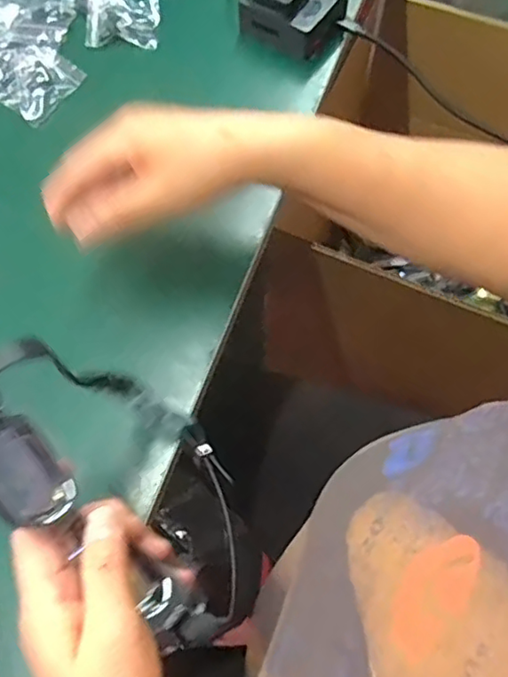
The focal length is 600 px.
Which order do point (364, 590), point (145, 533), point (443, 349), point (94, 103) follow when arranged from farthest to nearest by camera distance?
point (443, 349)
point (94, 103)
point (145, 533)
point (364, 590)

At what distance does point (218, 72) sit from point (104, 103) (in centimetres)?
11.0

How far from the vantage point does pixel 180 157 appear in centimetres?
35.4

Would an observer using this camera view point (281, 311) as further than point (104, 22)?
Yes

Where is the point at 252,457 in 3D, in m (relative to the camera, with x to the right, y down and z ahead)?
(-0.002, 0.129, 0.654)

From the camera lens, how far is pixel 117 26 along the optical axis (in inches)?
21.54

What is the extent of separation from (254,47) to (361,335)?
307mm

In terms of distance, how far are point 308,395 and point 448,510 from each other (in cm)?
42.0

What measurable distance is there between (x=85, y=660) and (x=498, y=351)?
0.479m

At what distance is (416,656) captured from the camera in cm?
21.8

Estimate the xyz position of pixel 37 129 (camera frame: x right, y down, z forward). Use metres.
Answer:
(-0.191, -0.185, 0.519)

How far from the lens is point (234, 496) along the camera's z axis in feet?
2.106

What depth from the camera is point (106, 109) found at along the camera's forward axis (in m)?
0.533

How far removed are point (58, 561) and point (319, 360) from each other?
398 mm

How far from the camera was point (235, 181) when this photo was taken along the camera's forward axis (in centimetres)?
37.0

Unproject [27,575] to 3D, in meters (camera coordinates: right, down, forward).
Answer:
(-0.113, 0.118, 0.299)

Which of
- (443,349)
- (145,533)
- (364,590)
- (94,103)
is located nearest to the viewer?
(364,590)

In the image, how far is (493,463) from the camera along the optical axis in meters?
0.237

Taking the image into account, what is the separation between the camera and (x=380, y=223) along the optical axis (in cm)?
39.6

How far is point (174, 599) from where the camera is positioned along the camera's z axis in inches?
13.21

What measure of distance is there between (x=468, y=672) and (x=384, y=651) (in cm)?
4.3

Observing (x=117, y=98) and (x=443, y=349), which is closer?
(x=117, y=98)
